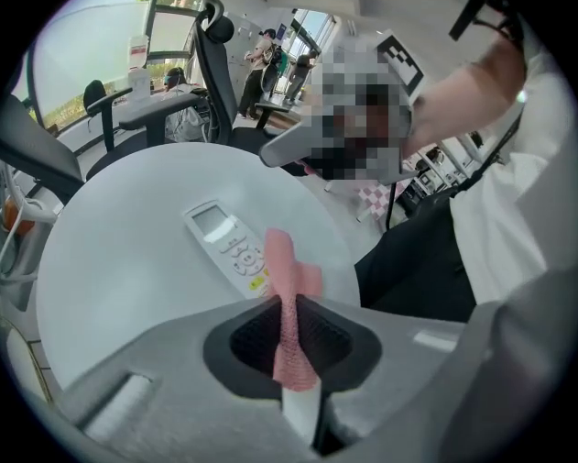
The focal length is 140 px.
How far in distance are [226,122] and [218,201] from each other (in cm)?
53.4

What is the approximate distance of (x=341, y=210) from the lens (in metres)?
1.44

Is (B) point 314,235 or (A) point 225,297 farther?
(B) point 314,235

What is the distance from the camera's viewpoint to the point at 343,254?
0.21m

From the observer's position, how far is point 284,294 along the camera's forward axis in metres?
0.10

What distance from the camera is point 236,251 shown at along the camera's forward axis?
0.443 ft

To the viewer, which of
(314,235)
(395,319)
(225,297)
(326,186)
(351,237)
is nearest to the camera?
(395,319)

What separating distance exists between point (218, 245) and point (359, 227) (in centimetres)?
153.8

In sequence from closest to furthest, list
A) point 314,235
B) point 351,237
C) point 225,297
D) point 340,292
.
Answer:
point 225,297, point 340,292, point 314,235, point 351,237

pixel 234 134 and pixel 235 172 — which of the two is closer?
pixel 235 172

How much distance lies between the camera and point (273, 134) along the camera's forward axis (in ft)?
1.49

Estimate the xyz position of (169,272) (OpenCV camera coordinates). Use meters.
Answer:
(-0.127, 0.044, 0.116)

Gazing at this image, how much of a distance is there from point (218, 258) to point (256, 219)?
3.21 inches

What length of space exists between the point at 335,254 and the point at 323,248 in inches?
0.86

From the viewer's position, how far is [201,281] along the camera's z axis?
0.13 metres

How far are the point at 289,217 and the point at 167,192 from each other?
0.19 metres

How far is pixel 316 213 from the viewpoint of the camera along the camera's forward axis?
24.3 centimetres

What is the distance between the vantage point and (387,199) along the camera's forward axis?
110.7 centimetres

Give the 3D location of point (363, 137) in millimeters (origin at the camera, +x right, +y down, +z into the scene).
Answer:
(67, -84, 101)

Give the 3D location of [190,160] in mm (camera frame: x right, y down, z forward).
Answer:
(-180, -129, 204)

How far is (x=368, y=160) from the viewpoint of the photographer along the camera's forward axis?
0.12m

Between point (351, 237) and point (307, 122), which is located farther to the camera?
point (351, 237)

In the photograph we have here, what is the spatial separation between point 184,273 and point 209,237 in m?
0.05
